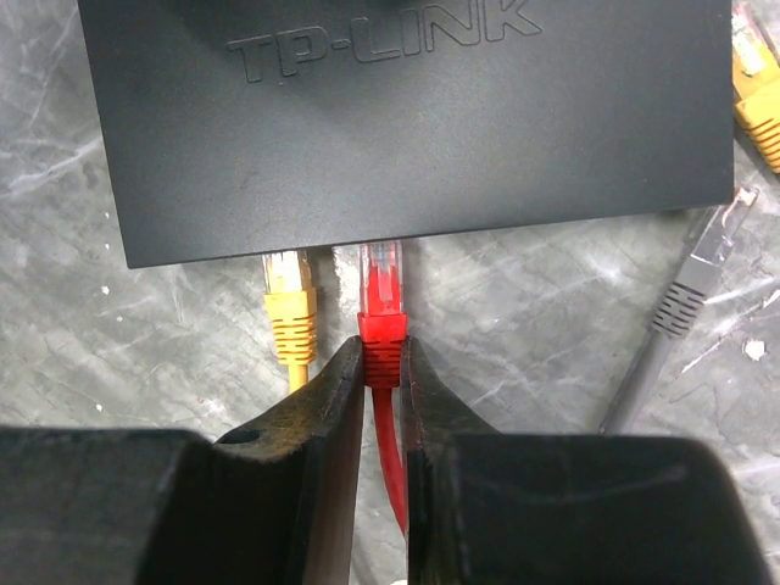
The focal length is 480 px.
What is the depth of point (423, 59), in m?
0.12
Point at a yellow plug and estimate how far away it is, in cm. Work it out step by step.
Pixel: (290, 299)
Opposite edges: (272, 323), (314, 319)
Span in the image = √((314 − 272)² + (323 − 319)²) = 42 px
Physical span ≈ 1.3 cm
Distance = focal length × physical span / span in the image = 480 × 1.3 / 42 = 14.9 cm
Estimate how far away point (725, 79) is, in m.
0.11
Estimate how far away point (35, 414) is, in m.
0.18
